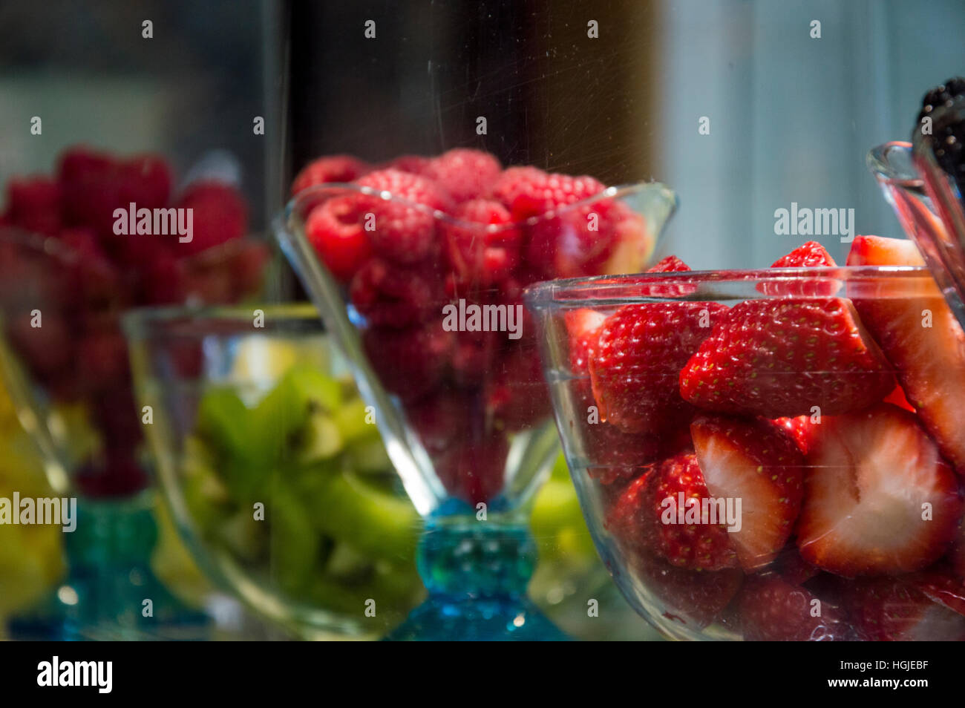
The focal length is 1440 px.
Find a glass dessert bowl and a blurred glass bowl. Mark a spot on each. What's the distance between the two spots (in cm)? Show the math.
Glass dessert bowl: pixel (462, 347), depth ≈ 34.5 cm
Blurred glass bowl: pixel (275, 467), depth ≈ 37.4 cm
Difference in the image plane ≈ 5.8 cm
Depth difference = 37.4 - 34.5 = 2.9 cm
Distance = √(difference in the image plane² + depth difference²) = √(5.8² + 2.9²) = 6.5 cm
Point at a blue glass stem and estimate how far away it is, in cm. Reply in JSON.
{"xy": [110, 582], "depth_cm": 40.4}
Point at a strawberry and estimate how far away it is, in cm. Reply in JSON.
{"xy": [787, 360], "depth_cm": 29.1}
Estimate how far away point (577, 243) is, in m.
0.346
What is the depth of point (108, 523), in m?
0.411
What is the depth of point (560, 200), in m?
0.342
